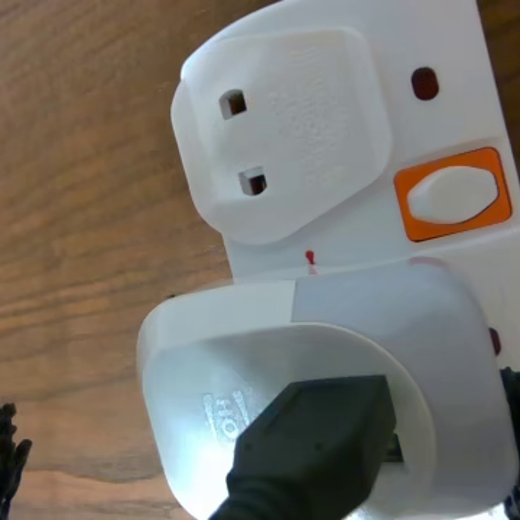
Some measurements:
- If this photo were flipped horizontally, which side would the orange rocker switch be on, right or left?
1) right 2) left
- 2) left
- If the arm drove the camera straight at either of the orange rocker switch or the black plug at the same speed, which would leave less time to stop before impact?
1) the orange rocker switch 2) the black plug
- 2) the black plug
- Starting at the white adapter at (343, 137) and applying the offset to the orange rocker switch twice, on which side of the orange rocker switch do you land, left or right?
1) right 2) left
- 1) right
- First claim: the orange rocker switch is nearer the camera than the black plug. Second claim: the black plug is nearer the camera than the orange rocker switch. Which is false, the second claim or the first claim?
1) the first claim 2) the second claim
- 1) the first claim
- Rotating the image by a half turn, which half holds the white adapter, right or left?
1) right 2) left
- 2) left
